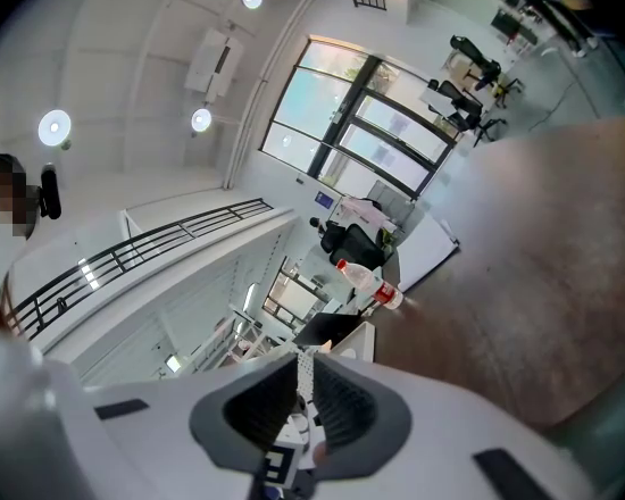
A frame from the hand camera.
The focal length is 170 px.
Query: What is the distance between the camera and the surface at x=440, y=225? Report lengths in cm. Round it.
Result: Depth: 49 centimeters.
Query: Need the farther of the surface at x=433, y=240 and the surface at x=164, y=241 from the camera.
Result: The more distant is the surface at x=164, y=241.
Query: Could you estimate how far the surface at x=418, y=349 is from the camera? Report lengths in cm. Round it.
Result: Depth: 28 centimeters.
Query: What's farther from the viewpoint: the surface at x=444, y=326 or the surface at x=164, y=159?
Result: That would be the surface at x=164, y=159.
